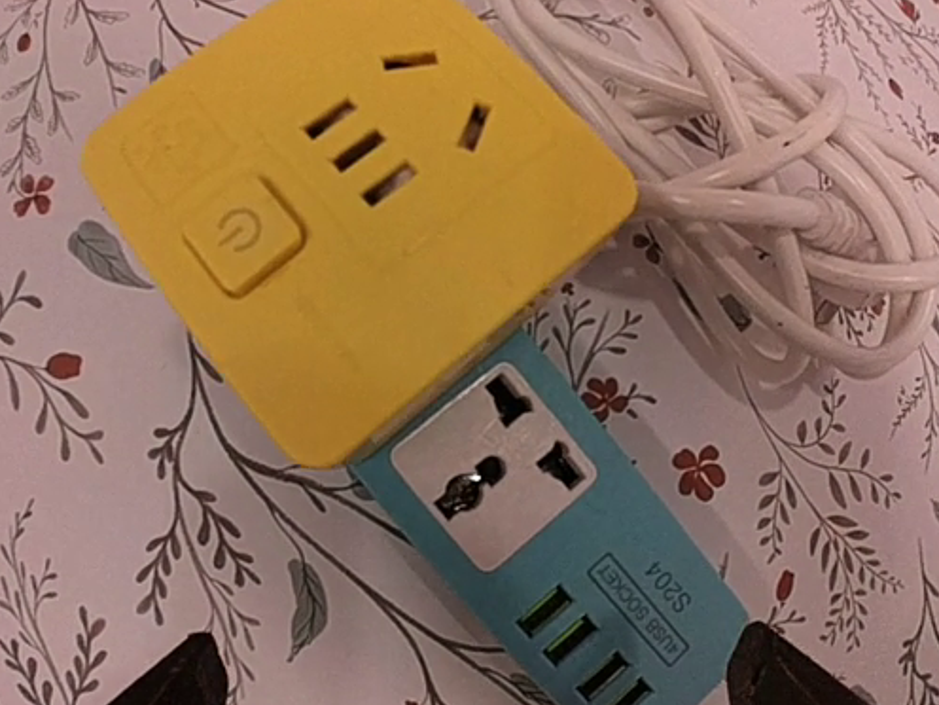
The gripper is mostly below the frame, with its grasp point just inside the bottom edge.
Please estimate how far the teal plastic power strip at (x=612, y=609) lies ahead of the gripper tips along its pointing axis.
3.3 centimeters
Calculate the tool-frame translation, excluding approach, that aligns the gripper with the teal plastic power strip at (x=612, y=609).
Right 3.1 centimeters and down 2.3 centimeters
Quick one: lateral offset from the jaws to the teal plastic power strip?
Right 3.1 centimeters
